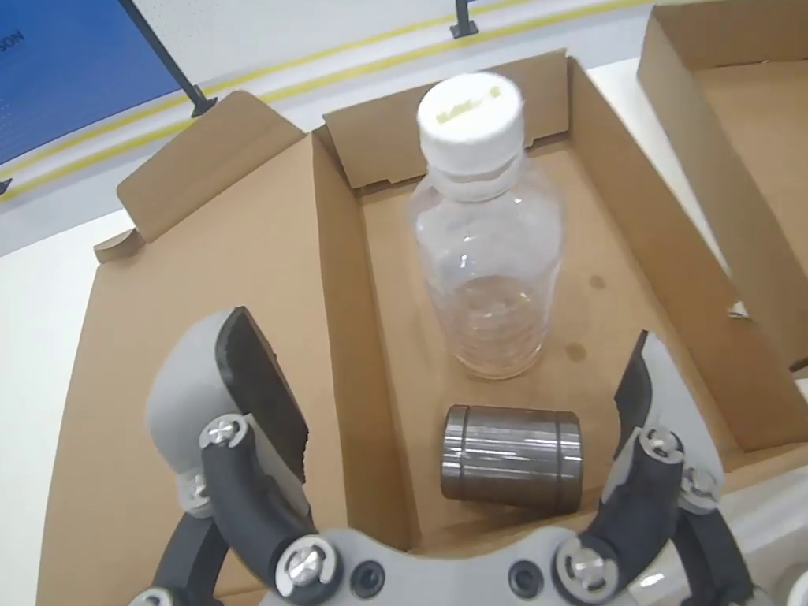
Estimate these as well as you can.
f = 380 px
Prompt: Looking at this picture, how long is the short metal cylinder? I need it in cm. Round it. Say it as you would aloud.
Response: Seven centimetres.

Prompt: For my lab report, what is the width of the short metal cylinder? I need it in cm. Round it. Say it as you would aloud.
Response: Five centimetres.

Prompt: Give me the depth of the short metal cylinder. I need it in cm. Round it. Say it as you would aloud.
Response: Nineteen centimetres.

